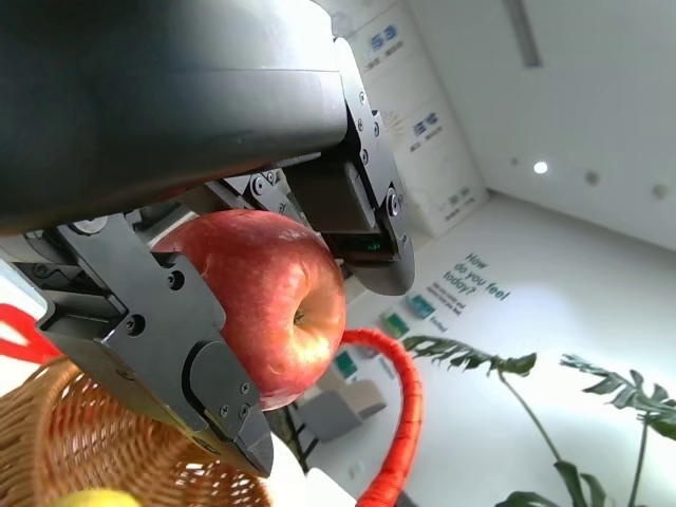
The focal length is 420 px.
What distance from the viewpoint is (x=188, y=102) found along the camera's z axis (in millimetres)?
61

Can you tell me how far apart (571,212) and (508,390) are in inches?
62.48

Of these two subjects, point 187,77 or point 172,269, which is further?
point 172,269

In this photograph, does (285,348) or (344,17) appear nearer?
(285,348)

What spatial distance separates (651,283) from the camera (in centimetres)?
274.4

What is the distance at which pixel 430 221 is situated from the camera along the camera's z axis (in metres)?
4.087

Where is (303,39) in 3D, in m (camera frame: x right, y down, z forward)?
(-0.008, -0.044, 0.086)

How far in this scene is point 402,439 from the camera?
0.518 feet

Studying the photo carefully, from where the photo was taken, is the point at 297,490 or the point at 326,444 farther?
the point at 326,444

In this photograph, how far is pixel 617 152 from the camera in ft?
8.500

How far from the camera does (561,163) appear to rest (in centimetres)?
307.9

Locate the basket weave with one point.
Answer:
(96, 455)

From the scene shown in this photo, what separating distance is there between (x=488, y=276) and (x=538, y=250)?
443 millimetres

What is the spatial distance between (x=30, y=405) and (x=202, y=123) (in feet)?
0.550

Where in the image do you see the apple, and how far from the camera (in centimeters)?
[266,302], 11.8 centimeters

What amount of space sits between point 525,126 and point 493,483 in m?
2.440

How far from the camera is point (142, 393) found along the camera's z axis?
91mm

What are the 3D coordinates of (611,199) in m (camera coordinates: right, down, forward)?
(1.882, -0.384, 2.922)

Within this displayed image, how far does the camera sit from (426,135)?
12.337 ft
